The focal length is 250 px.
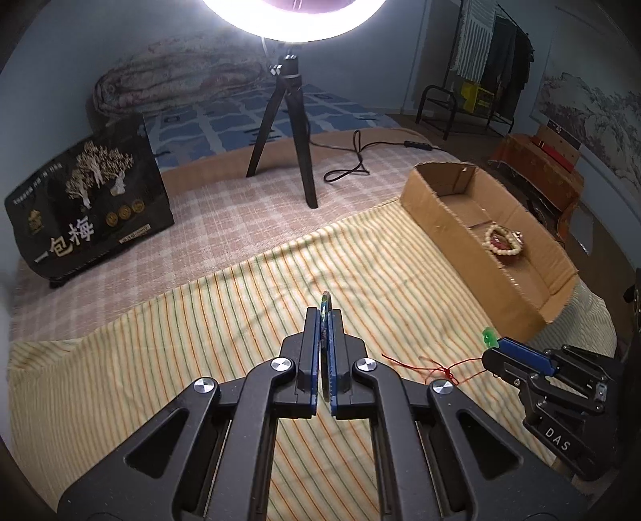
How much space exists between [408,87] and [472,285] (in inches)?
84.79

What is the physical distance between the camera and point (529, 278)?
26.3 centimetres

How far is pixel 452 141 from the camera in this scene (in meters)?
1.570

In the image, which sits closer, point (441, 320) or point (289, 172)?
point (441, 320)

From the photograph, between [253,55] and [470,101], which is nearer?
[253,55]

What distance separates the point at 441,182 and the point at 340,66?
157.8cm

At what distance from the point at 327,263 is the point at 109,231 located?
27.0 cm

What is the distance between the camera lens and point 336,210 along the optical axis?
324 mm

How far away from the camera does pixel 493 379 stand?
178 millimetres

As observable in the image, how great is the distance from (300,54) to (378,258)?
5.186 feet

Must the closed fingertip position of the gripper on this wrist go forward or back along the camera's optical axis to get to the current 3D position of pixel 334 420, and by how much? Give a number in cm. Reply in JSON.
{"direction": "forward", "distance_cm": 2.7}

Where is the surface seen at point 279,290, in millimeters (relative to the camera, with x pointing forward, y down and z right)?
(231, 36, -40)

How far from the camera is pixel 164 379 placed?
6.19 inches

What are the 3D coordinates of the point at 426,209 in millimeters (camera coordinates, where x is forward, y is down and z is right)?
(281, -54, 128)

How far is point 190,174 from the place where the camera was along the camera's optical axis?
36.0 cm

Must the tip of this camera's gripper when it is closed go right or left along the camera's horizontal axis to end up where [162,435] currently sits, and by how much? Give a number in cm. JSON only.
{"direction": "left", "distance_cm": 4.0}

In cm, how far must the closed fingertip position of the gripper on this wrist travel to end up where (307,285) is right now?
10.8

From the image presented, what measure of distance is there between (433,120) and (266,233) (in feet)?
7.208

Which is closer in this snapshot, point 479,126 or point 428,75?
point 428,75

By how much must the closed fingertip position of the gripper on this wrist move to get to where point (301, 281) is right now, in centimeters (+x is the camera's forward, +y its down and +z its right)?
(11.0, -0.7, -1.9)

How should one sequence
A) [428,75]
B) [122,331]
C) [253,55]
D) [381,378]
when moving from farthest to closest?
[428,75] → [253,55] → [122,331] → [381,378]

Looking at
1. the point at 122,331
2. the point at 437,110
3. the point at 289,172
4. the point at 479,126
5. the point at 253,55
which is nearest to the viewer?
the point at 122,331

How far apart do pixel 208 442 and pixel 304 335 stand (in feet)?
0.187

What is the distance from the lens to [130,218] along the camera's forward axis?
9.12 inches

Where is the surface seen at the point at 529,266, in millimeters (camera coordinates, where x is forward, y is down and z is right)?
(278, 21, 318)

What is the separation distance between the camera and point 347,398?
6.5 cm

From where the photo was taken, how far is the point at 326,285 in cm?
24.1
